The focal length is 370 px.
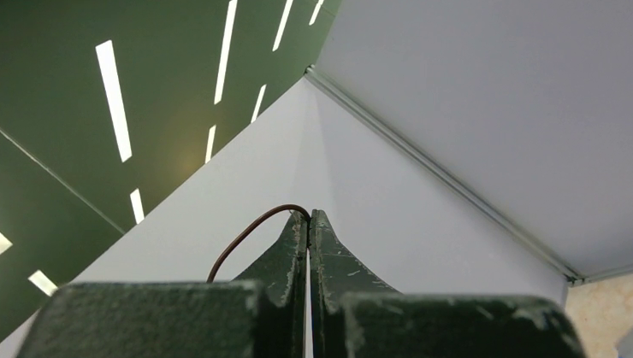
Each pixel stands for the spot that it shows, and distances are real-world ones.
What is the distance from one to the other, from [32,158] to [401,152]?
2.10 m

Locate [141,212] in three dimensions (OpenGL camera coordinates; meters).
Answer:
(-1.518, -0.289, -3.166)

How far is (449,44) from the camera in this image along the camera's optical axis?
0.82m

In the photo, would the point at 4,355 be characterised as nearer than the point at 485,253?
Yes

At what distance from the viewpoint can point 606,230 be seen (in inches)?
35.56

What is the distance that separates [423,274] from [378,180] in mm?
264

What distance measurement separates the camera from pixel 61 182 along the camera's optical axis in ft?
7.43

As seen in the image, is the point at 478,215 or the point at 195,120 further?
the point at 195,120

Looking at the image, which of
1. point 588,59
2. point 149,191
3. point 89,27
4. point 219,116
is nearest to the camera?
point 588,59

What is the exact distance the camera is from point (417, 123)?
1.01 m

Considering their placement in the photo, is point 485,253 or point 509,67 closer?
point 509,67

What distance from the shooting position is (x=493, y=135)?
0.91 m

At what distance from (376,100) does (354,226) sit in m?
0.37

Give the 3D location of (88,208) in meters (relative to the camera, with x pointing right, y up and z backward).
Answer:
(-1.605, -0.205, -2.553)

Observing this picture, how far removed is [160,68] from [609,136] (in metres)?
2.53

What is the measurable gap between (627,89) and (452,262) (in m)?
0.52

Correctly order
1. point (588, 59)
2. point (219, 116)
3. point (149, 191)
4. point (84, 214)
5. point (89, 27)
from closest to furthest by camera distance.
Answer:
point (588, 59) < point (89, 27) < point (84, 214) < point (149, 191) < point (219, 116)

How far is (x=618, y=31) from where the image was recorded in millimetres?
641

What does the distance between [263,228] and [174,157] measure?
8.542ft

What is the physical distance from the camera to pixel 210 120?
3.32 metres

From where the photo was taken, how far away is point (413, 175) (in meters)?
1.05

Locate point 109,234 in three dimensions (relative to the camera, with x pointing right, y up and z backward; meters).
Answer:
(-1.637, -0.440, -2.882)

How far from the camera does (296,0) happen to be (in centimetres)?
336.9
